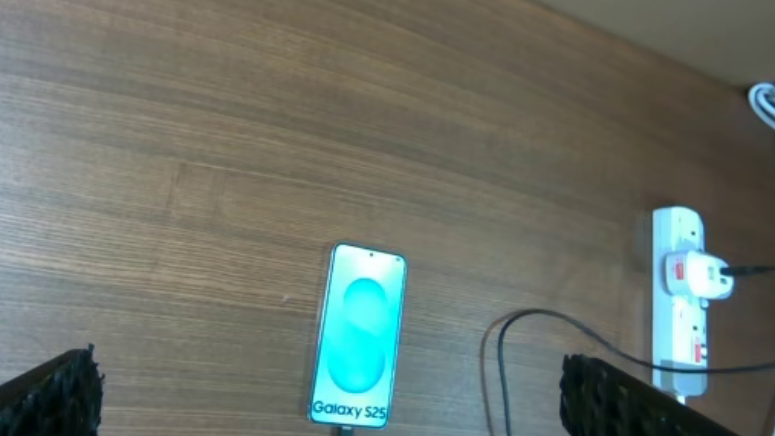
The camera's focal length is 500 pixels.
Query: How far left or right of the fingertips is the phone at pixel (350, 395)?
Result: right: 9 mm
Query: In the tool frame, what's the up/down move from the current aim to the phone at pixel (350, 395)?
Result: down: 245 mm
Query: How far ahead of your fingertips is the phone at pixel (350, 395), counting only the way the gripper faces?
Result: 223 mm
